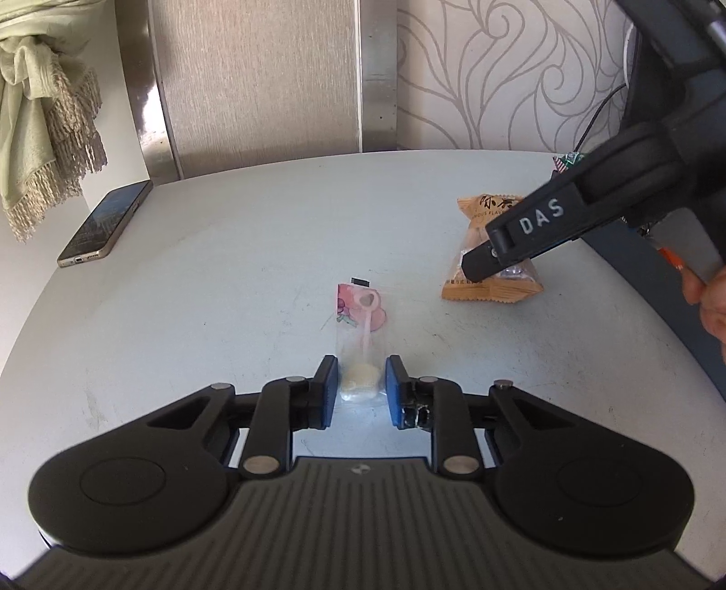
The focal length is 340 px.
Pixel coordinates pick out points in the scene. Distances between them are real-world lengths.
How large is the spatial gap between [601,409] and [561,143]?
60.3 centimetres

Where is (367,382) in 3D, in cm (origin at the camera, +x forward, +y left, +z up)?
(15.8, -0.2, -4.6)

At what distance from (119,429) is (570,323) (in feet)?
0.783

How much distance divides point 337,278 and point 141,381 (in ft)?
0.487

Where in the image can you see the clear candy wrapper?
(360, 336)

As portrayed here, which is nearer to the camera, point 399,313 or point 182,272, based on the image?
point 399,313

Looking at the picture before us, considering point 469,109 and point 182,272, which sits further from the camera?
point 469,109

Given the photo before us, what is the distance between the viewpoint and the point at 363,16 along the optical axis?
0.339 metres

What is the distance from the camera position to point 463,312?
20.8cm

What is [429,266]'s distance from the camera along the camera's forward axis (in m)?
0.243

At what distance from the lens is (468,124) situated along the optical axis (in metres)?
0.523

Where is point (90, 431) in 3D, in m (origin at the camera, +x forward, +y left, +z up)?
(0.139, 0.161, -0.086)

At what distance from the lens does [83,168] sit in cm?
29.7

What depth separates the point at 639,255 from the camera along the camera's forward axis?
0.205m

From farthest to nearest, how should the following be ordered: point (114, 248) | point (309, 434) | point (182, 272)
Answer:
point (114, 248) → point (182, 272) → point (309, 434)

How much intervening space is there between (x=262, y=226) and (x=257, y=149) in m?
0.231

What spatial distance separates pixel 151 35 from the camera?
0.301m

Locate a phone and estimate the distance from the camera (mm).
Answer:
[105, 223], 301 mm

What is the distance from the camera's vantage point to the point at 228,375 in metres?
0.176
